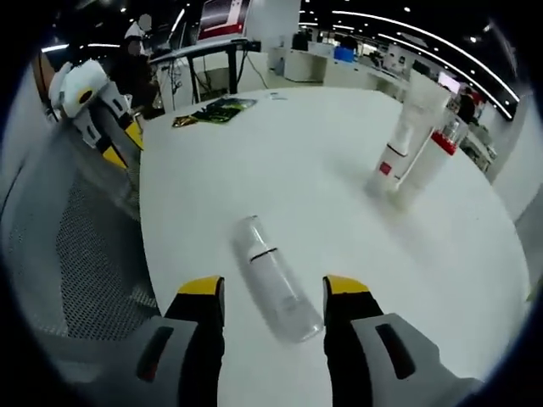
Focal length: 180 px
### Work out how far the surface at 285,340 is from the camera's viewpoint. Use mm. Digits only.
120

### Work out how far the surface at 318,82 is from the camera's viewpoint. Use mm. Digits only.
3138

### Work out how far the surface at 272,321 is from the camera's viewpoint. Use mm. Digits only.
131

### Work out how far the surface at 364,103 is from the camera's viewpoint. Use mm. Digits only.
518

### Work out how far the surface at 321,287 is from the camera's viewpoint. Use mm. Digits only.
153

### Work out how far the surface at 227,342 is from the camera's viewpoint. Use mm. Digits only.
115

